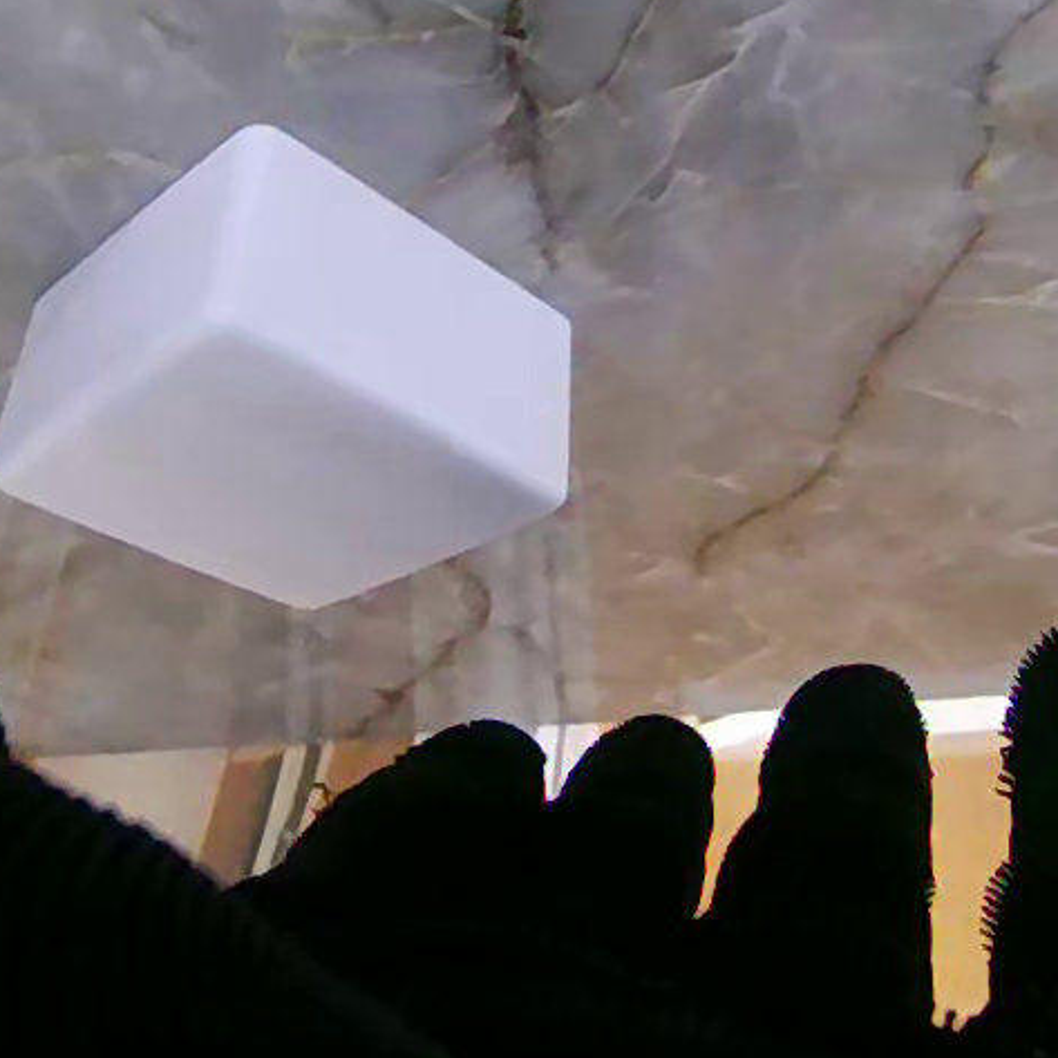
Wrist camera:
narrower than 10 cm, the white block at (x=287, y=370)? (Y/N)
Y
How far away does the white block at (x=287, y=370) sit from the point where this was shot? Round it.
The depth is 0.14 m.
